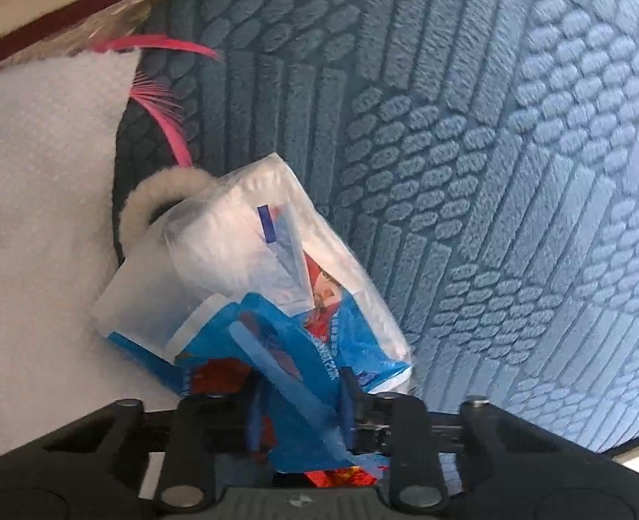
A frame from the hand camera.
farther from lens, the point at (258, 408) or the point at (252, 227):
the point at (252, 227)
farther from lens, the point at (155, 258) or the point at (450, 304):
the point at (450, 304)
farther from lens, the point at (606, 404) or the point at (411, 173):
the point at (606, 404)
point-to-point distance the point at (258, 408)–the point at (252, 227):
58 millimeters
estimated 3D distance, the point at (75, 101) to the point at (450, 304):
171 millimeters
